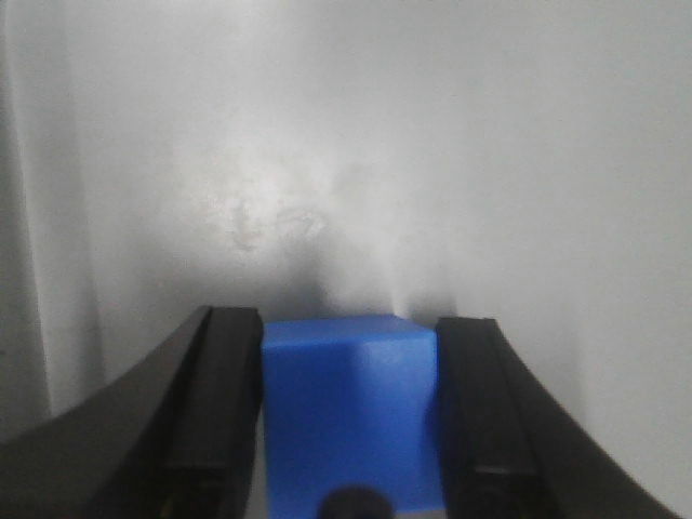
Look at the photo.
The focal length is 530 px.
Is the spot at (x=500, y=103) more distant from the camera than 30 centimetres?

No

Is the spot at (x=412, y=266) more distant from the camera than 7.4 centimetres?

Yes

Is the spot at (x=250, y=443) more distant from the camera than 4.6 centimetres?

Yes

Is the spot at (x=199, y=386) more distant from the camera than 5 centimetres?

Yes

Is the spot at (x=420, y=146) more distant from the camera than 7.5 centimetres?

Yes

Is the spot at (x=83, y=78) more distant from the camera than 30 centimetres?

No

